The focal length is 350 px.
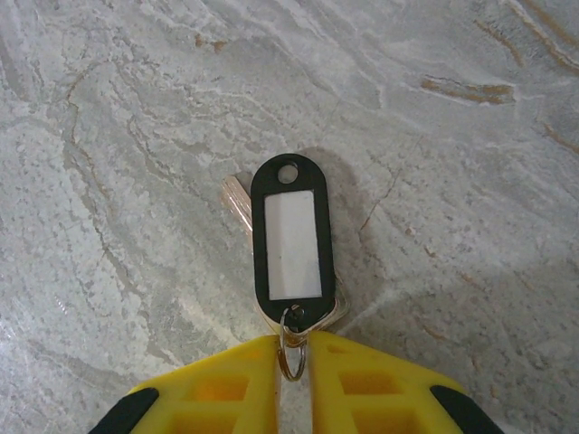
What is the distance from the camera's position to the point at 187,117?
0.374 ft

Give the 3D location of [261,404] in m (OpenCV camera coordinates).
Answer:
(-0.005, 0.032, 0.061)

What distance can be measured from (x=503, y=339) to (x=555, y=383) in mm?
14

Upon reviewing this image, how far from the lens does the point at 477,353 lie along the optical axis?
0.09 meters

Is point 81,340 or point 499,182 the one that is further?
point 81,340

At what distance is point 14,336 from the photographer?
118 mm

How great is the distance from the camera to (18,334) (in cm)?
11.8

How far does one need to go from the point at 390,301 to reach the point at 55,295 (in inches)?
4.23

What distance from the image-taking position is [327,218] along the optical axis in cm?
9.9

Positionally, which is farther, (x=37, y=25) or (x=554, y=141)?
(x=37, y=25)

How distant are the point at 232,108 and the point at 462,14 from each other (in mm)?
72

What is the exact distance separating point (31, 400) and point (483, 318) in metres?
0.14

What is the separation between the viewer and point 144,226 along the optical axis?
0.370ft

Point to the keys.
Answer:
[291, 237]

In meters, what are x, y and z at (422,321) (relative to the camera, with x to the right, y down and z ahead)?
(0.035, 0.027, 0.092)

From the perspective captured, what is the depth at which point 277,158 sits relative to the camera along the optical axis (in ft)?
0.34

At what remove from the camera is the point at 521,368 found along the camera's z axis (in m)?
0.09

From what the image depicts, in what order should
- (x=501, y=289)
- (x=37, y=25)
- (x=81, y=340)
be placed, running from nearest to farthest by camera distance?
1. (x=501, y=289)
2. (x=81, y=340)
3. (x=37, y=25)
